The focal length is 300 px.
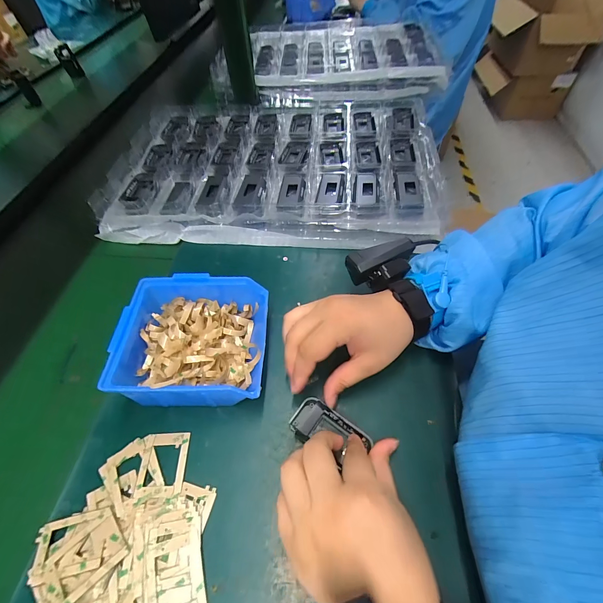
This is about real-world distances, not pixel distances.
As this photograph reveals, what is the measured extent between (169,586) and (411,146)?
1.959ft

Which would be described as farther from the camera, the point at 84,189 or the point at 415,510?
the point at 84,189

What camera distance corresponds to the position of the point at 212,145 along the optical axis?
0.53 metres

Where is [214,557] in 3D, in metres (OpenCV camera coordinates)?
(-0.068, 0.200, 0.237)

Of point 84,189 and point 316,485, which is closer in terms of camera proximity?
point 316,485

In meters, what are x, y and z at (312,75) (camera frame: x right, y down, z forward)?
(0.023, -0.454, 0.612)

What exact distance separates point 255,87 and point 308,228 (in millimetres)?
430

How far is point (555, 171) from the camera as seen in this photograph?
1.53m

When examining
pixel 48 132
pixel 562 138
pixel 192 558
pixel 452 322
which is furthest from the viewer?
pixel 562 138

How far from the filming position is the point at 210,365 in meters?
0.29

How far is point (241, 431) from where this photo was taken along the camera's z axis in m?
0.29

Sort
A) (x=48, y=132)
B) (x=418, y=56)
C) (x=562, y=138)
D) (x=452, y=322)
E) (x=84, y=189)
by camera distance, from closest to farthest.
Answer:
(x=452, y=322) < (x=418, y=56) < (x=84, y=189) < (x=48, y=132) < (x=562, y=138)

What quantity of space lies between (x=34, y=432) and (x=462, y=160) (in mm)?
1921

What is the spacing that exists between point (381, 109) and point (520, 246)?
363 mm

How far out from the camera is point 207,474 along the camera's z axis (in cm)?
27.2

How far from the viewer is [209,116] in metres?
0.58

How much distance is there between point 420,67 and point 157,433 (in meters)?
0.76

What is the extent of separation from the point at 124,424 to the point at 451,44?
104.3cm

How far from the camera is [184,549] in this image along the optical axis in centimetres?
23.9

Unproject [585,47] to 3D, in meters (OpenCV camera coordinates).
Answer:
(1.335, -1.190, 1.427)

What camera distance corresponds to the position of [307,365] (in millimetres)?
272

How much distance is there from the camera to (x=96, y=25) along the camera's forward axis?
1473 millimetres

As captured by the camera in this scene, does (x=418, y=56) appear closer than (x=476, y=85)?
Yes
